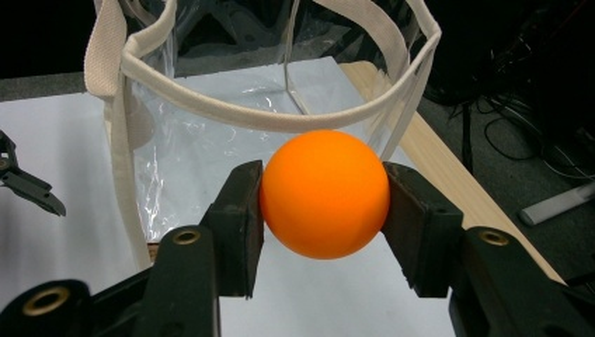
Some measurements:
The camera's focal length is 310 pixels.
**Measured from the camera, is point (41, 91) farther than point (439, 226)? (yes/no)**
Yes.

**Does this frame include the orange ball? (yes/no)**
Yes.

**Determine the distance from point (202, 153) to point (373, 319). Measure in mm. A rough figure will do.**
About 258 mm.

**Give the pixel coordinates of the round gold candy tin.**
Not in the image.

